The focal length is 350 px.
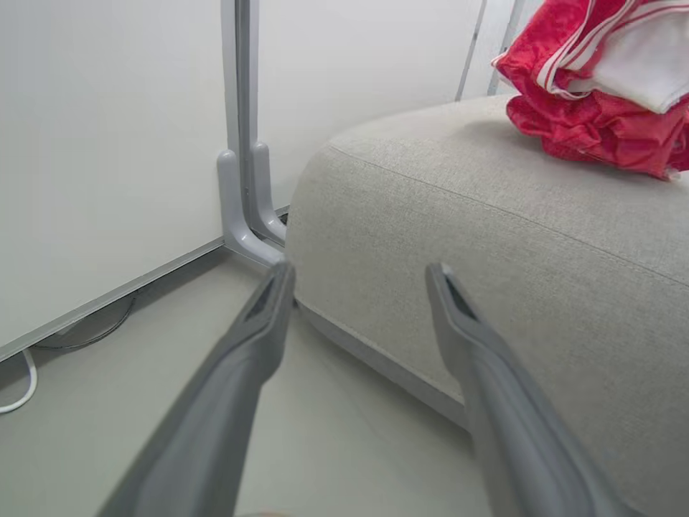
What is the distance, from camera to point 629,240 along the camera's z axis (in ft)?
0.873

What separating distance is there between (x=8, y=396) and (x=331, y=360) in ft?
1.394

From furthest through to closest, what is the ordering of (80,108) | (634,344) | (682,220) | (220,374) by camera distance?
(80,108)
(682,220)
(634,344)
(220,374)

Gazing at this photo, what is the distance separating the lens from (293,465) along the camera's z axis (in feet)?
1.420

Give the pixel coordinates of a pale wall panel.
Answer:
[57, 143]

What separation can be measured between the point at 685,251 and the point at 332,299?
354 millimetres

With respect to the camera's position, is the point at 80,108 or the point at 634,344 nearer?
the point at 634,344

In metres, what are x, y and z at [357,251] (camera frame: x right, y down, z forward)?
(0.014, -0.008, 0.394)

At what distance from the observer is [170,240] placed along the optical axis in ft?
1.908

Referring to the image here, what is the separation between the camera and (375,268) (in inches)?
15.18

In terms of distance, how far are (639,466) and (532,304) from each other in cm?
17.2

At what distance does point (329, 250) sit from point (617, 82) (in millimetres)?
335

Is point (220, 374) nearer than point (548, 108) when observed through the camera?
Yes

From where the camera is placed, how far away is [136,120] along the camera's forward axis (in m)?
0.457

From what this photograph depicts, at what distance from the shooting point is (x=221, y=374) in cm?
7.3

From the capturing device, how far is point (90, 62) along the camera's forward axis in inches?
15.31

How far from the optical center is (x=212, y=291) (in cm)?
66.6

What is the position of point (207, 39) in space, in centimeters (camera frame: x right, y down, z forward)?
(-19.1, -30.6, 48.8)
